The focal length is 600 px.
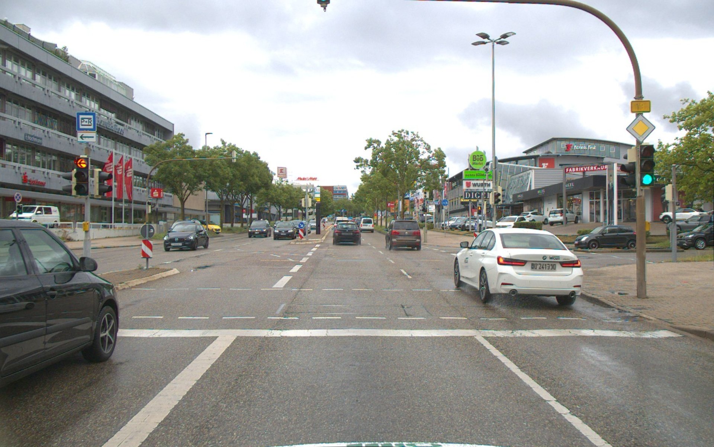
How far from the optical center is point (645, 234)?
4413 centimetres

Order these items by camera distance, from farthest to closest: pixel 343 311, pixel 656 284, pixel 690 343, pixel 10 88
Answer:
pixel 10 88, pixel 656 284, pixel 343 311, pixel 690 343

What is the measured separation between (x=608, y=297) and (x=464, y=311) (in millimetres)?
3755

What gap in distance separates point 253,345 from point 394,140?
168 feet

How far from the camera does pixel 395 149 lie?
57.8 metres

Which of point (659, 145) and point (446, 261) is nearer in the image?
point (446, 261)

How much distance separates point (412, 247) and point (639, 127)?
20047mm

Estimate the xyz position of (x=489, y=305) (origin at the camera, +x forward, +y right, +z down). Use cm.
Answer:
(1119, 237, 152)

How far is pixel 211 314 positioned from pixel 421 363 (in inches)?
166

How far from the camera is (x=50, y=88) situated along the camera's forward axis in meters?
59.5

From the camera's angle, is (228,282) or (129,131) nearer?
(228,282)

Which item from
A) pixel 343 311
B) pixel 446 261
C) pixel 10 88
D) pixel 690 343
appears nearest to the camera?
pixel 690 343

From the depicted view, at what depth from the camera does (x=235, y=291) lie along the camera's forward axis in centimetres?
1276

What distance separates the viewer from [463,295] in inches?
496

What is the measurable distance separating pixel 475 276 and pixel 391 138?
45427 mm

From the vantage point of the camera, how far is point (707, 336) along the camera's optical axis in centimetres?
840

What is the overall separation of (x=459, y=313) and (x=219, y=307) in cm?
411

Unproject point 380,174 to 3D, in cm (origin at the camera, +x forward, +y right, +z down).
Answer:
(7058, 205, -509)

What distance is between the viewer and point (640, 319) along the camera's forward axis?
9940 mm

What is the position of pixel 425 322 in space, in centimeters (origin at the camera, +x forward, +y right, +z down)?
(917, 96, 148)

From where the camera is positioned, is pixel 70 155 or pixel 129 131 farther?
pixel 129 131

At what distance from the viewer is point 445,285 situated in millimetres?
14694

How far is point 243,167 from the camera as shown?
3015 inches
